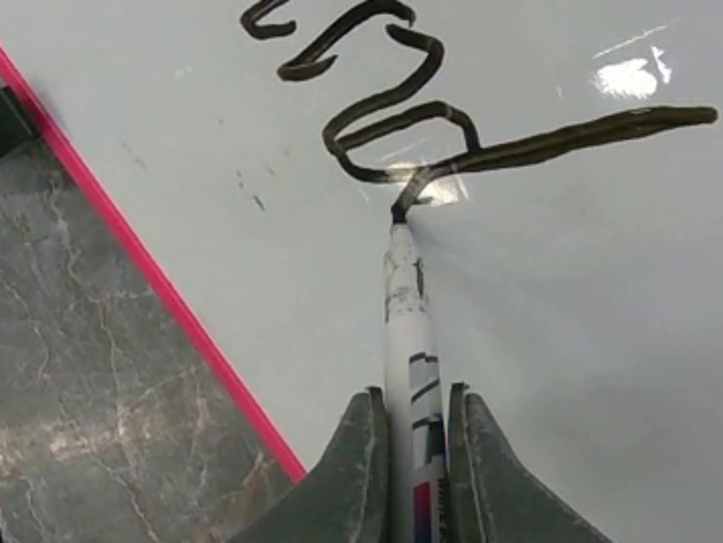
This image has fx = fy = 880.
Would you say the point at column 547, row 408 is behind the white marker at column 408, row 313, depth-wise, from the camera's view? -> yes
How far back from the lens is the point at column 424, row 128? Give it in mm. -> 179 mm
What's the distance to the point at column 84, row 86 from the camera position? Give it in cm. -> 22.0 cm
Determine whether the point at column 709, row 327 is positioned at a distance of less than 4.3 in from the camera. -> no
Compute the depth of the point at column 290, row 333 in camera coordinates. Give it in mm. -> 221 mm
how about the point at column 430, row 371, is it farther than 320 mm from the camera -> no
